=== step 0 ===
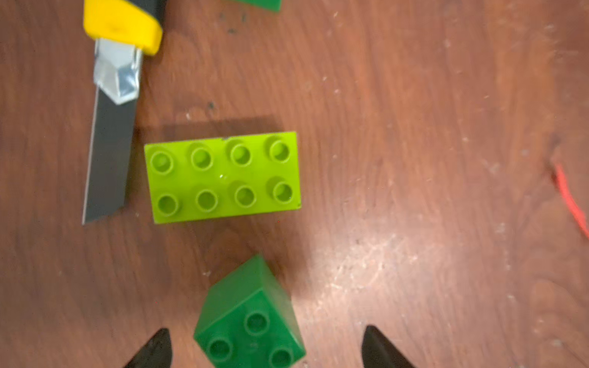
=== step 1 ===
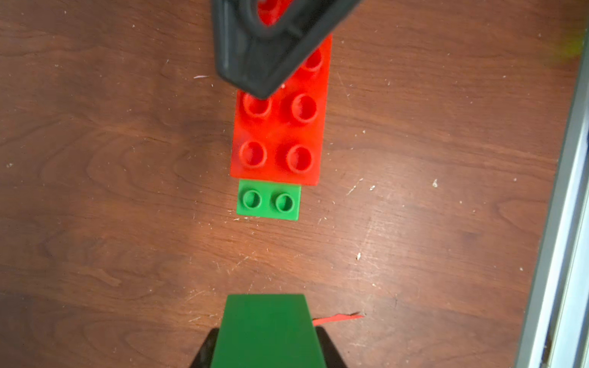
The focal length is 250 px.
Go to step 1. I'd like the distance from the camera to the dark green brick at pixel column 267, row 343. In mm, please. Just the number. 71
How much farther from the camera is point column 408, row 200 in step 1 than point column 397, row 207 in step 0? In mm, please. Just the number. 98
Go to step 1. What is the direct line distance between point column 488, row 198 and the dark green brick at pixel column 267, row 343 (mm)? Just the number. 255
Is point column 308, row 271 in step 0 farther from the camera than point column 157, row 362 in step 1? no
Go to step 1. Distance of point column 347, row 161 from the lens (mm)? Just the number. 233
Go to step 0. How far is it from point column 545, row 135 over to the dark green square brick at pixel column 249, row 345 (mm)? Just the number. 181
